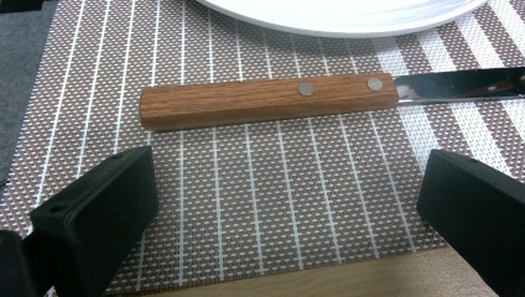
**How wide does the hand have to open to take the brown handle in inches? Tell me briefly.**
Just about 0.6in.

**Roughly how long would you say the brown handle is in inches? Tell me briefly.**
Estimated 3.8in.

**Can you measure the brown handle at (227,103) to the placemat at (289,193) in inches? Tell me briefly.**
About 1.6in, straight-line.

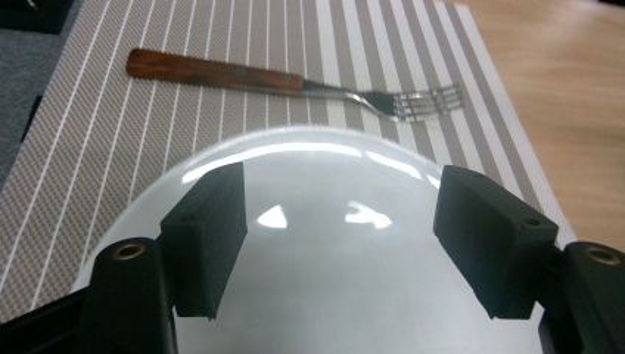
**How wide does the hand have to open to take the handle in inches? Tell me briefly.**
Just about 0.6in.

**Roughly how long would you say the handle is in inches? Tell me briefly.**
Estimated 4.0in.

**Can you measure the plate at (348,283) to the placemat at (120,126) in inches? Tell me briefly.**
About 5.7in, straight-line.

